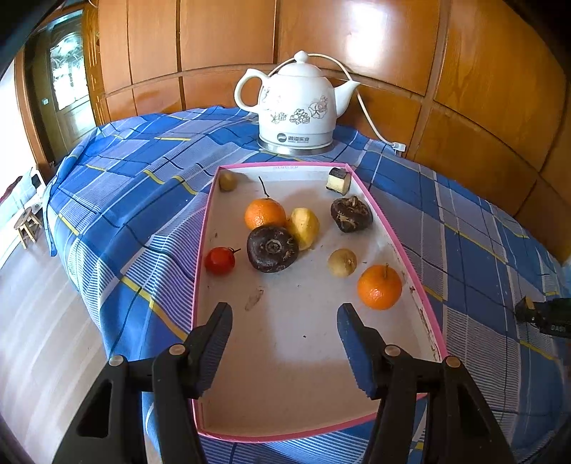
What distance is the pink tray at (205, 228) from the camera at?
20.4 centimetres.
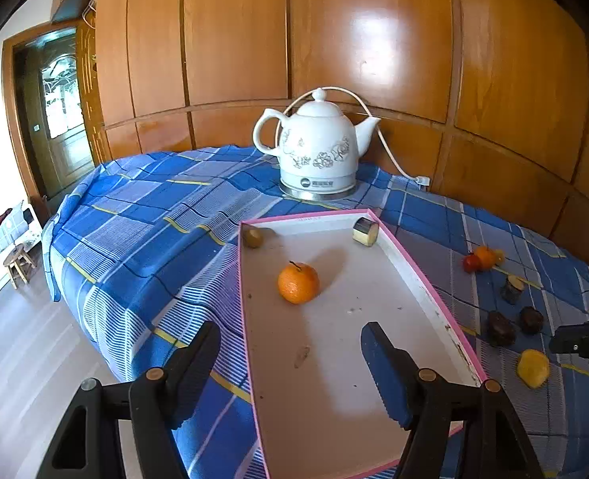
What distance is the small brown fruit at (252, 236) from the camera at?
30.7 centimetres.
